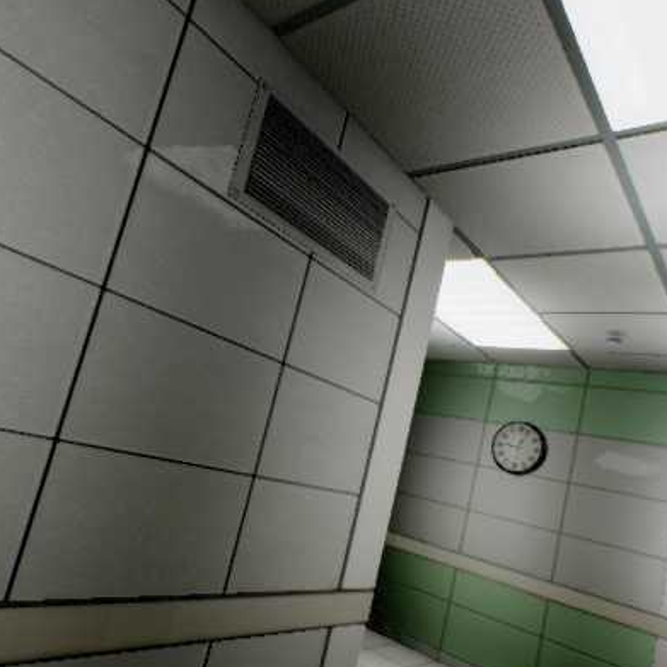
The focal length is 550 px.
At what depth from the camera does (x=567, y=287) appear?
3779 mm

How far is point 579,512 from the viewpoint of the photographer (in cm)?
509

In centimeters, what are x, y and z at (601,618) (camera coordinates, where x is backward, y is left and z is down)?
(-465, -244, 260)

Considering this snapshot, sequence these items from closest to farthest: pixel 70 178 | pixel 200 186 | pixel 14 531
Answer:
pixel 14 531 < pixel 70 178 < pixel 200 186

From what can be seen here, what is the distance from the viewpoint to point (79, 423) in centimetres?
169

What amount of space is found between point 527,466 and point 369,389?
3.45 m

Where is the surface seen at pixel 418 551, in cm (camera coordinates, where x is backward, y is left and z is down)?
(-592, -97, 249)

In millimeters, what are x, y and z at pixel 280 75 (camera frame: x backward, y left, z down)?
(-2306, 207, -1008)

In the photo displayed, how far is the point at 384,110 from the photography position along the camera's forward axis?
8.23ft

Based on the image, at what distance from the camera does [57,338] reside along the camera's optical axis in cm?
165

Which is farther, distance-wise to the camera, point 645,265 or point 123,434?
point 645,265

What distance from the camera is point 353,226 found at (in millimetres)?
2656

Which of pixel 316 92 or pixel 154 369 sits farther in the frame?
pixel 316 92

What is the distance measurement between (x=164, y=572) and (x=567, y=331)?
3.86 metres

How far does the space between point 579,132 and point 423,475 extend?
468 cm

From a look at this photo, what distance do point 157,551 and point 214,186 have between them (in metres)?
1.33

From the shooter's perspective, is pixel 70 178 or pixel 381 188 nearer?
pixel 70 178

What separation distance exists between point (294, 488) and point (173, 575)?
645mm

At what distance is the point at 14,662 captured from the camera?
4.92ft

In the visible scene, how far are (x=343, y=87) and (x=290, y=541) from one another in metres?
1.99

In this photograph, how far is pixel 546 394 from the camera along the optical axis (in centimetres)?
570

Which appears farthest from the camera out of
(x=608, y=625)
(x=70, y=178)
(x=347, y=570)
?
(x=608, y=625)

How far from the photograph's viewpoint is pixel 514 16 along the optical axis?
1896 mm
